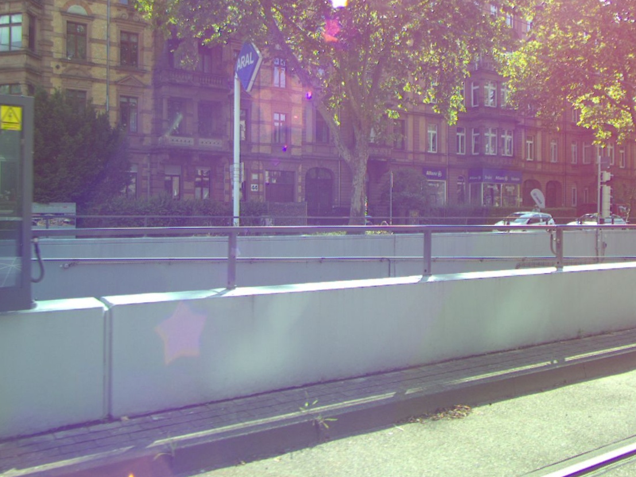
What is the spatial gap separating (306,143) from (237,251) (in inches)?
1029

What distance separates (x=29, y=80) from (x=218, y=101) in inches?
492

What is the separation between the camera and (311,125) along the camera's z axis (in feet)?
126

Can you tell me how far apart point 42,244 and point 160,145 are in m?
20.9

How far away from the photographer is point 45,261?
1051cm

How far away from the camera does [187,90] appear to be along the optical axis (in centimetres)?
3141

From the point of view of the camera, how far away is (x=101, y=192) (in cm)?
2443

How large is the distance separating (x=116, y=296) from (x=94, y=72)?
22.0 meters

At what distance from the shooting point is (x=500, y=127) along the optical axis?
4823 centimetres

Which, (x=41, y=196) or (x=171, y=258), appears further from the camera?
(x=41, y=196)

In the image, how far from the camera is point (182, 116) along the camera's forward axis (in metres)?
32.4

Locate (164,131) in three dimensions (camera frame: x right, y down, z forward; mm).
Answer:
(-8626, -5763, 30706)

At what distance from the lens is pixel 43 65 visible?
27.7 m

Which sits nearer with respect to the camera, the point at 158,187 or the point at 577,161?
the point at 158,187

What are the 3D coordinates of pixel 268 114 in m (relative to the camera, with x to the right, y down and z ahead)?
(-3.21, -7.69, 36.05)

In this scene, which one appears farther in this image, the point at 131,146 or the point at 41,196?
the point at 131,146

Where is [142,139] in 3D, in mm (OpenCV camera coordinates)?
(-10041, -5422, 31249)

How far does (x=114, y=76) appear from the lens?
30008mm

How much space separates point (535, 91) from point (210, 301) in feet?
114

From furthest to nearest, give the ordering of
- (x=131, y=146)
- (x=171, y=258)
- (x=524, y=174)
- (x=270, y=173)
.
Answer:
(x=524, y=174) → (x=270, y=173) → (x=131, y=146) → (x=171, y=258)

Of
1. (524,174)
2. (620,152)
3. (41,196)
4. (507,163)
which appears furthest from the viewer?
(620,152)

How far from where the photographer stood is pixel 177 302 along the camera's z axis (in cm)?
1195

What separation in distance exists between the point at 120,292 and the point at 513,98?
34.9 meters
